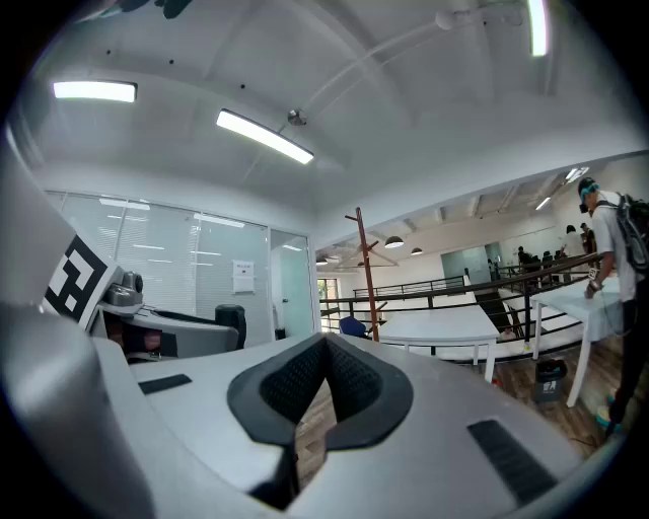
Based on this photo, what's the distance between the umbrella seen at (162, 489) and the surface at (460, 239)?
Can't see any umbrella
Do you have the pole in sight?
Yes
